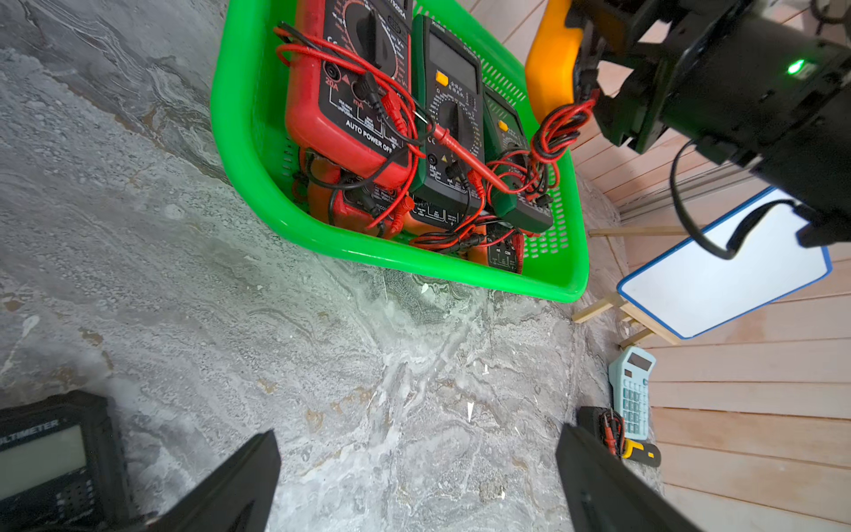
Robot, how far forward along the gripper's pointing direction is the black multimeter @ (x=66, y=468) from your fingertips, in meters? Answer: 0.018
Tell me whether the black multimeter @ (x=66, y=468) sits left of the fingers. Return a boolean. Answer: True
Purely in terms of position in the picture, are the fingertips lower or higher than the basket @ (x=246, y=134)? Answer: Lower
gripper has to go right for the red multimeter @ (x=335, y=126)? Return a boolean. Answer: False
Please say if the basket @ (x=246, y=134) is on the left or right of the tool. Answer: left
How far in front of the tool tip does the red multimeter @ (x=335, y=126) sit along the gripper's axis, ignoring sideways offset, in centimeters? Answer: 11.7
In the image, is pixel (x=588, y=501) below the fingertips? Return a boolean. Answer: True
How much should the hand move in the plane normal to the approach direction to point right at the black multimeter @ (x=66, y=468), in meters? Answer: left: 0.156, down: 0.044
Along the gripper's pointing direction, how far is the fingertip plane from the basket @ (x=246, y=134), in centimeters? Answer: 9.7
